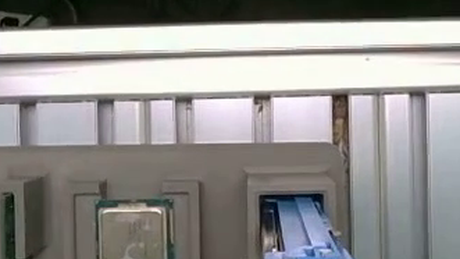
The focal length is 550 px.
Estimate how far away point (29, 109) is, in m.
0.280
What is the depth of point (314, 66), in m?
0.282
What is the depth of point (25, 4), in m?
1.106
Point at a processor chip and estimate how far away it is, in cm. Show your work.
Position in the image: (132, 227)
Edge pixels: (97, 239), (169, 237)
Apparent size = sqrt((169 - 97)^2 + (239 - 237)^2) = 72 px
Actual size: about 3.4 cm
Distance from the camera = focal length * actual size / apparent size = 550 * 3.4 / 72 = 26.0 cm
